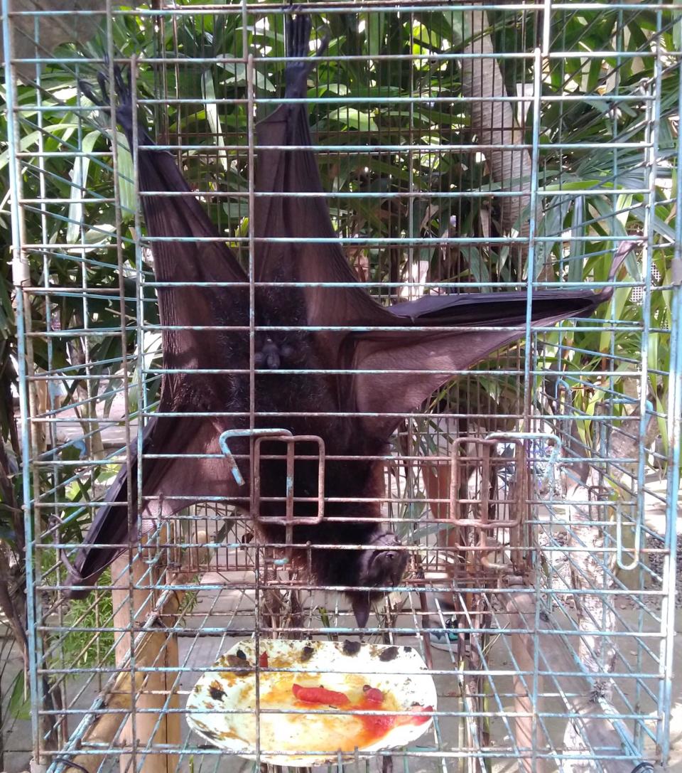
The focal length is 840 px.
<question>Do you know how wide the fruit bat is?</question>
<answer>I'd estimate 38.6 centimeters.</answer>
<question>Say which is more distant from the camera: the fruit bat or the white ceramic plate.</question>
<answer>Farther: the fruit bat</answer>
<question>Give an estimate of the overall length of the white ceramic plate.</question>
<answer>Looks like 18.9 centimeters.</answer>
